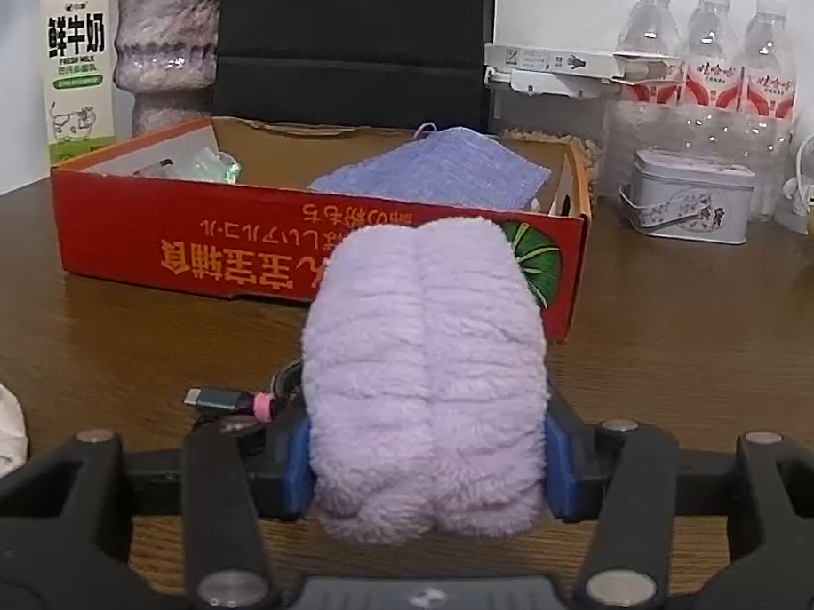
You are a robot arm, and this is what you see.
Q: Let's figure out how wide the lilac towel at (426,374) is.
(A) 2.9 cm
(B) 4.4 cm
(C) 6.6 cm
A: B
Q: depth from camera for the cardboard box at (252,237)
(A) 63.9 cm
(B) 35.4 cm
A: B
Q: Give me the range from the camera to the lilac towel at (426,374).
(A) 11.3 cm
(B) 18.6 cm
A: A
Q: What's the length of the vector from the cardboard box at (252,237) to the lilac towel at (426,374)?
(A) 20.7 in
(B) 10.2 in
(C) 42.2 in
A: B
